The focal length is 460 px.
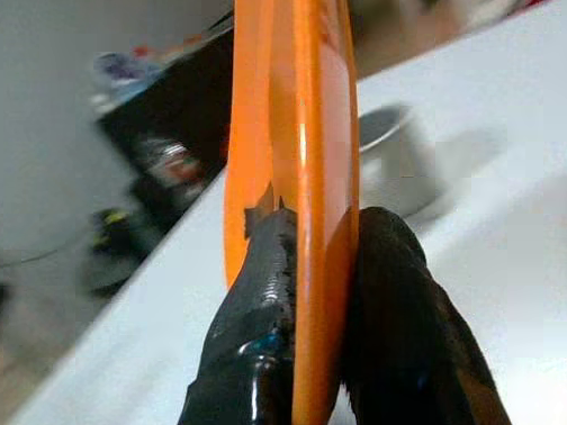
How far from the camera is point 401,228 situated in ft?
0.27

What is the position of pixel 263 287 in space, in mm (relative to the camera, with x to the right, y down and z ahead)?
(-3, 11, 68)

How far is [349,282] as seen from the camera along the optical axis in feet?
0.23

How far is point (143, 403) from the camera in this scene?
1.296ft

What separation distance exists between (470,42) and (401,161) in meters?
0.54

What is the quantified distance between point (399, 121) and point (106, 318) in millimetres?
464

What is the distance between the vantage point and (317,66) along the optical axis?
0.06 metres

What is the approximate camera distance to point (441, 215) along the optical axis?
374 millimetres

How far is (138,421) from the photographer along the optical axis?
37.7 centimetres

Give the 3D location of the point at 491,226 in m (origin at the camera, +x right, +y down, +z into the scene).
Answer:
(0.150, 0.010, 0.331)

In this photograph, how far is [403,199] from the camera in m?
0.39

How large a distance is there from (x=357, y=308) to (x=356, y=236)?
0.041 feet

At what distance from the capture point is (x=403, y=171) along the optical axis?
37.5 cm

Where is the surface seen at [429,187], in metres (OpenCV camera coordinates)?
(0.125, -0.022, 0.394)

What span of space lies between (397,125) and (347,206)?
1.084 ft

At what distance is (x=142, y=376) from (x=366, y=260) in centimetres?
41.4

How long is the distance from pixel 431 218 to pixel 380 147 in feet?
0.23

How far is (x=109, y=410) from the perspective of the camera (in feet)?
1.36
